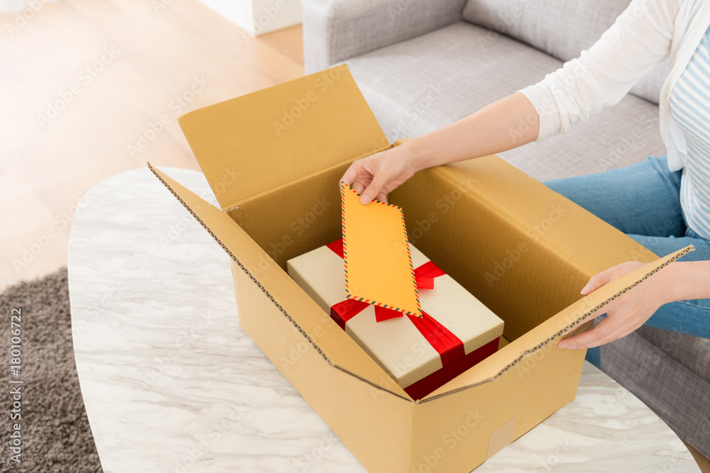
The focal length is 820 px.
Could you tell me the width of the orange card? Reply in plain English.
Probably around 89 millimetres.
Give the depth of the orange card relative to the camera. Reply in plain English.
The depth is 1101 millimetres.
